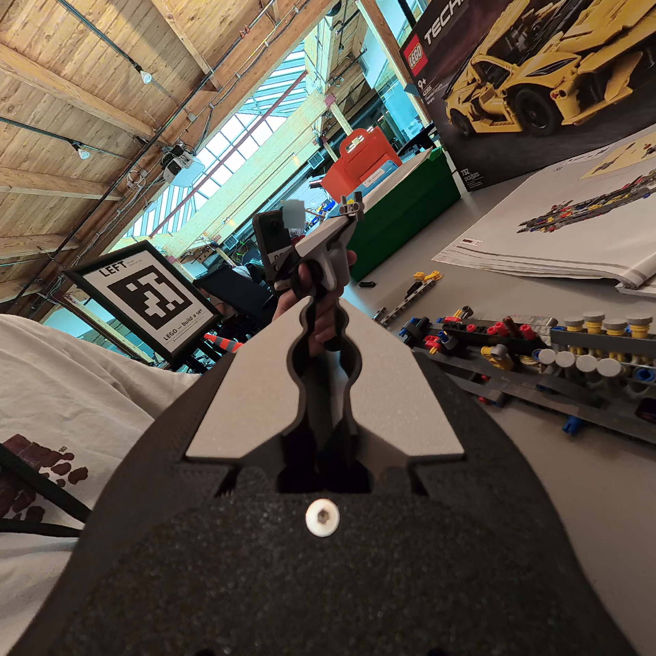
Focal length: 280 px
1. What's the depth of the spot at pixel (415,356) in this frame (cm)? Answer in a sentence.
The spot at pixel (415,356) is at a depth of 9.4 centimetres.
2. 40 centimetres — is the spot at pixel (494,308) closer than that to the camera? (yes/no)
yes
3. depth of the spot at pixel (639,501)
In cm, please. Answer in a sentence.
The spot at pixel (639,501) has a depth from the camera of 10.9 centimetres.
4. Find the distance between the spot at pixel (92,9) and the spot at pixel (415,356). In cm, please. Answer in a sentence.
The direct distance between the spot at pixel (92,9) and the spot at pixel (415,356) works out to 435.9 centimetres.
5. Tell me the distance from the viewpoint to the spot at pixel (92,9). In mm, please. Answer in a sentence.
Seen from the camera, the spot at pixel (92,9) lies at a depth of 2507 millimetres.
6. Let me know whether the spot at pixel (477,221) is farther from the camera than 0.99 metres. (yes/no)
no
